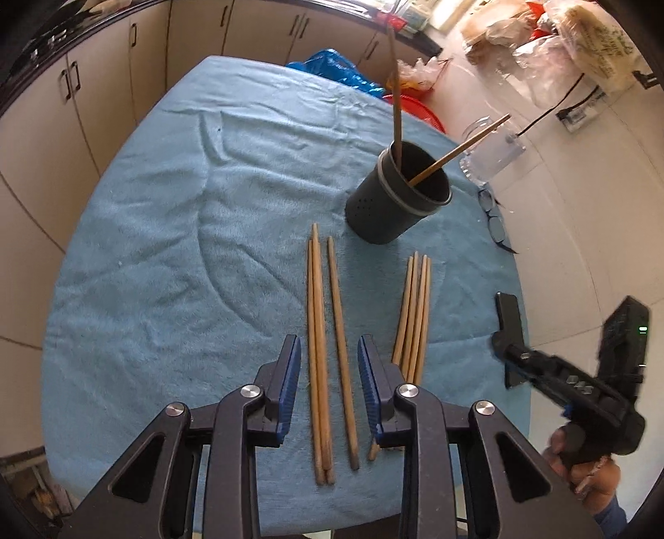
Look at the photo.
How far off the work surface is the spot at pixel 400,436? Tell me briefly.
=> Its height is 155 millimeters.
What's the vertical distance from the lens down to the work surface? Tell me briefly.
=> It's 221 millimeters up.
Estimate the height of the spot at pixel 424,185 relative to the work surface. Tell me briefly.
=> It's 73 millimeters up.
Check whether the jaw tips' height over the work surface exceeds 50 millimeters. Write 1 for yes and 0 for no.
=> 1
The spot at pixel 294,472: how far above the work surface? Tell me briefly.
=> Its height is 0 millimeters.
